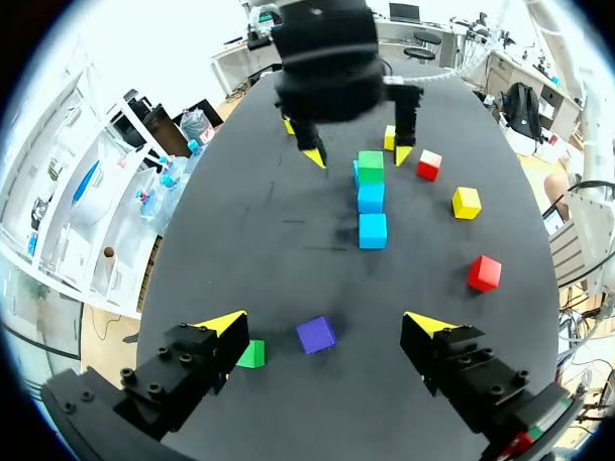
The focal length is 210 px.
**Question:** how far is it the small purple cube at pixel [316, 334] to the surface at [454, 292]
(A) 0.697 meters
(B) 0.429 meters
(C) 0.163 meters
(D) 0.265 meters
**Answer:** C

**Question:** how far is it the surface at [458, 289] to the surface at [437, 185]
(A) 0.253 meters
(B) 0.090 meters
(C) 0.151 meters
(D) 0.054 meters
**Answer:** C

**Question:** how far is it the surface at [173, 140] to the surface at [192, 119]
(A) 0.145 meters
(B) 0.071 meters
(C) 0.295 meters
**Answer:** C

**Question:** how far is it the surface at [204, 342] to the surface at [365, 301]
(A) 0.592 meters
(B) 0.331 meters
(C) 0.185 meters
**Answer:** C

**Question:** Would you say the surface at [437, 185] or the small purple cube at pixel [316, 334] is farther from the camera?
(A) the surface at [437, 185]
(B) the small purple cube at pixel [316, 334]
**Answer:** A

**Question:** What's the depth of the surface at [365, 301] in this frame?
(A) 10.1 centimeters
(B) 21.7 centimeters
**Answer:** B

